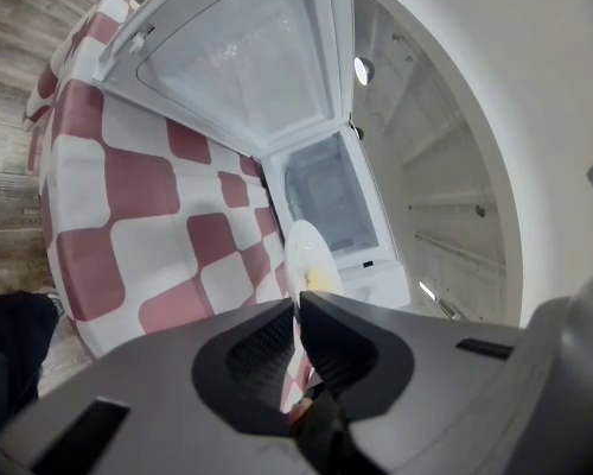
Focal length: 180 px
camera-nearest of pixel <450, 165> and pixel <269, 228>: Pixel <269, 228>.
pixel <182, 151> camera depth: 189 millimeters.
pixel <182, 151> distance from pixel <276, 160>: 259 millimeters.
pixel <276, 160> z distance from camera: 413 millimeters.
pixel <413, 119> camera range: 2553 millimeters.
